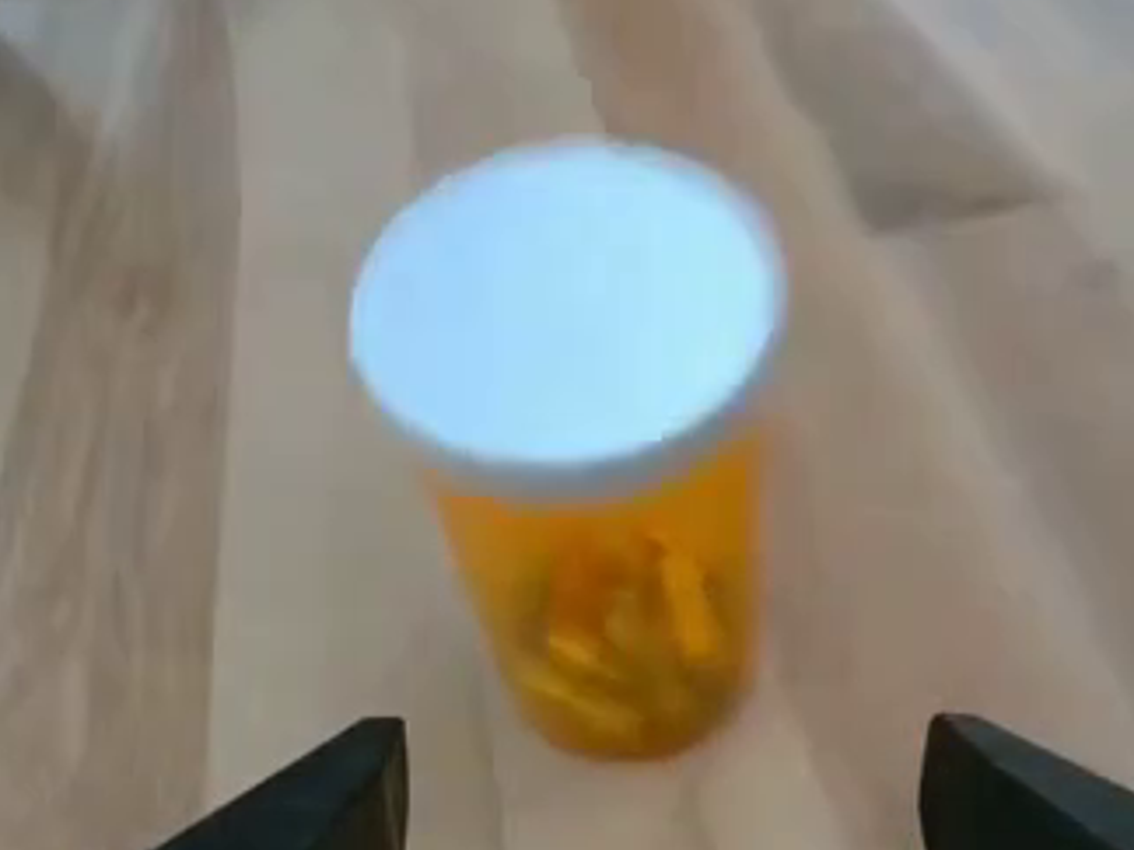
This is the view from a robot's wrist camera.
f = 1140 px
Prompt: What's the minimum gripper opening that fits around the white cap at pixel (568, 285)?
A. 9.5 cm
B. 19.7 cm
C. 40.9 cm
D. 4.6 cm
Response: D.

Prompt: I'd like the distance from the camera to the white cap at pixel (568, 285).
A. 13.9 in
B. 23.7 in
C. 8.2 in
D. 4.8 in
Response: D.

